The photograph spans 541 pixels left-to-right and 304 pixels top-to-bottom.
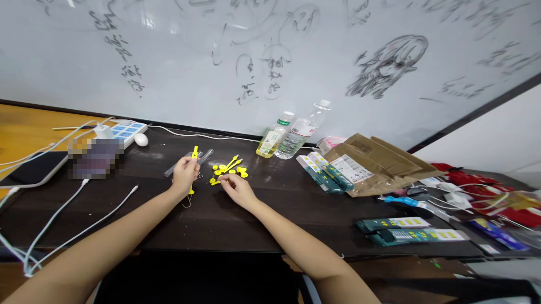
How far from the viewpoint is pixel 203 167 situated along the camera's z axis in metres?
0.466

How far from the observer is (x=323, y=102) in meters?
0.521

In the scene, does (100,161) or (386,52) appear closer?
(100,161)

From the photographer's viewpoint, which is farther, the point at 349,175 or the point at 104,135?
the point at 349,175

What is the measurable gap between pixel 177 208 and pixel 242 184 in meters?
0.179

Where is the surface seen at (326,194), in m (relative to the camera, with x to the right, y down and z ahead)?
(0.181, 0.191, 0.570)

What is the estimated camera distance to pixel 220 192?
41.1cm

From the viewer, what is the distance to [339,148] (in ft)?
2.170

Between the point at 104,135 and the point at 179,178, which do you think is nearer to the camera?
the point at 179,178

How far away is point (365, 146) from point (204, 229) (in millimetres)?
599

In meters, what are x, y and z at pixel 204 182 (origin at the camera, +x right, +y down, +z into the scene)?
(-0.198, 0.122, 0.415)

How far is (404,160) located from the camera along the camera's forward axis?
0.527m

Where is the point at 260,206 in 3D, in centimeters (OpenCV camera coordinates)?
(-2.5, 17.3, 35.8)

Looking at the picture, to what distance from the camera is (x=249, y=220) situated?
0.375 m

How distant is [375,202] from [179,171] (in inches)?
27.00

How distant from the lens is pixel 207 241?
0.290m

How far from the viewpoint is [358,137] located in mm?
615

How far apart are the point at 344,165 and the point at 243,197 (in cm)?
44.7

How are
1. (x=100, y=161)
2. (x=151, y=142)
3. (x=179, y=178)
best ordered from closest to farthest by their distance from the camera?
1. (x=179, y=178)
2. (x=100, y=161)
3. (x=151, y=142)

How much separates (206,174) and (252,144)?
1.024 ft

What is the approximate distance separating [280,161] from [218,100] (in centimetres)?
43.0

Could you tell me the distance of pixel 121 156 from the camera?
366mm

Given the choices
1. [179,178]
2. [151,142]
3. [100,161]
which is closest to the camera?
[179,178]
